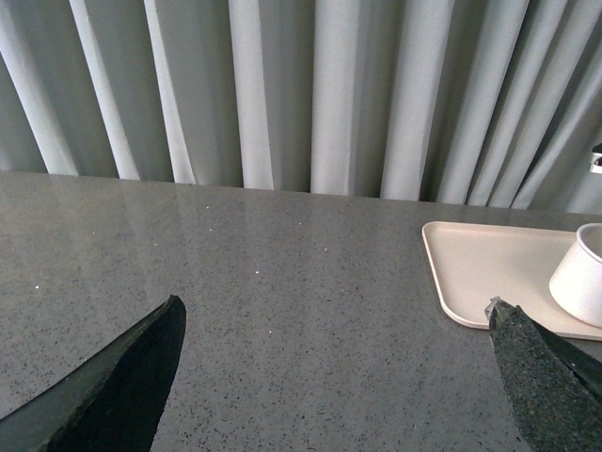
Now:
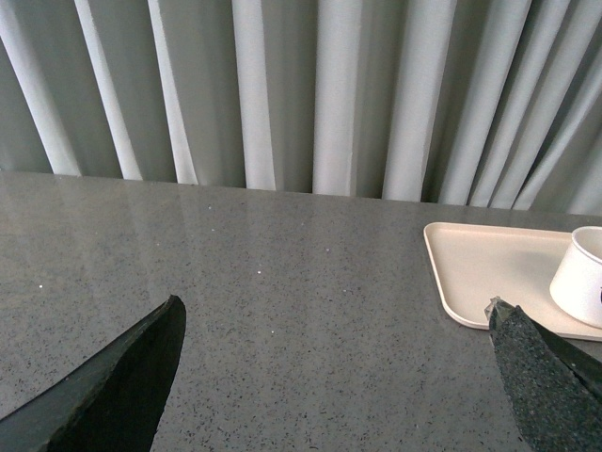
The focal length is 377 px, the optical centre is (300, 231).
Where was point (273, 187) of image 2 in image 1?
[271, 187]
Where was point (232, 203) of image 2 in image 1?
[230, 203]
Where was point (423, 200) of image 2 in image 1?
[422, 199]
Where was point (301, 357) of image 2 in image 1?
[299, 357]
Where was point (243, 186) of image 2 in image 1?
[240, 186]
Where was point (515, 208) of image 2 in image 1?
[514, 207]
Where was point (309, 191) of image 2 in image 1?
[307, 190]
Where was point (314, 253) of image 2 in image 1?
[312, 253]
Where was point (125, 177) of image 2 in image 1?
[122, 177]
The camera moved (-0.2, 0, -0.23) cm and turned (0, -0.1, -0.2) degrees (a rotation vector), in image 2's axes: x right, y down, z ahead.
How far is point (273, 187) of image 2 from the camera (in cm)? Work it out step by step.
Match in image 1: (271, 187)
Lens distortion: small
Corrected for the turn = (271, 187) rotated by (0, 0.1, 0.2) degrees = (272, 187)
Shift in x = 272 - 273 = -1 px, too small to triangulate
Depth ≈ 71.2 cm
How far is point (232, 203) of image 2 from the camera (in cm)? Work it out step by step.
Match in image 1: (230, 203)
Lens distortion: small
Corrected for the turn = (230, 203) rotated by (0, 0.1, 0.2) degrees = (231, 203)
Shift in x = 231 - 232 = -1 px, too small to triangulate
Depth ≈ 66.6 cm
